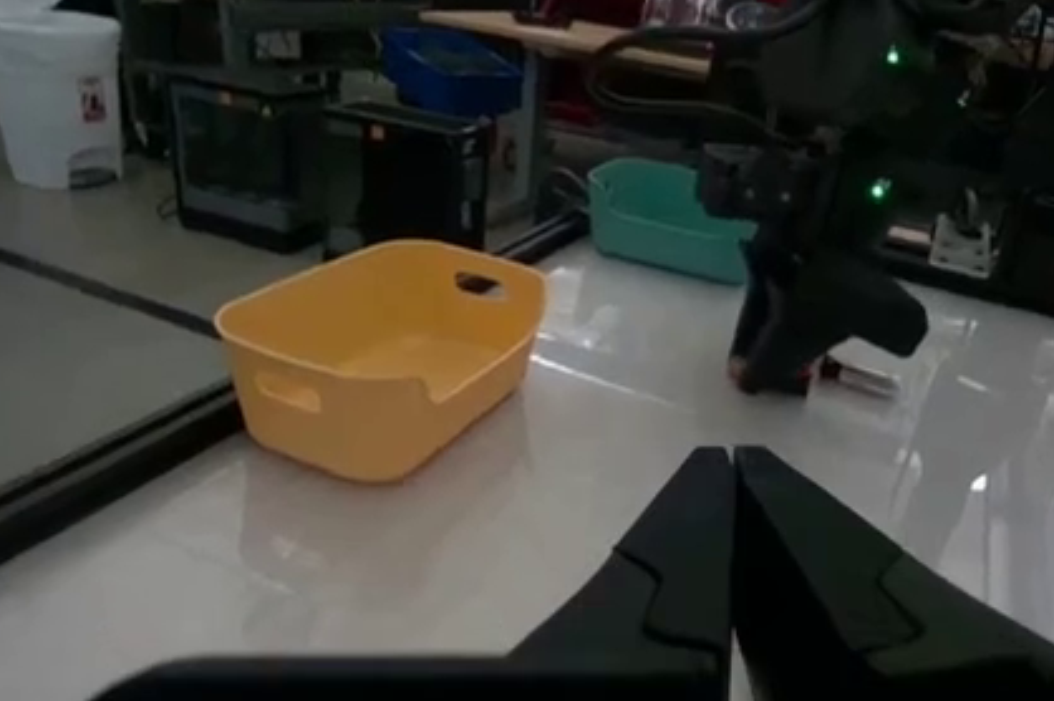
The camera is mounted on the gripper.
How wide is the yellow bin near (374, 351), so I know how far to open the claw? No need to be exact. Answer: The physical width of the yellow bin near (374, 351) comes out to 16 cm.
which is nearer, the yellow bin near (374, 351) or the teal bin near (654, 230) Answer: Between the yellow bin near (374, 351) and the teal bin near (654, 230), the one closer to the camera is the yellow bin.
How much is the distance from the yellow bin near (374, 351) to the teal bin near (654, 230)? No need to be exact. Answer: In the real scene, the yellow bin near (374, 351) and the teal bin near (654, 230) are separated by 25 cm, point to point.
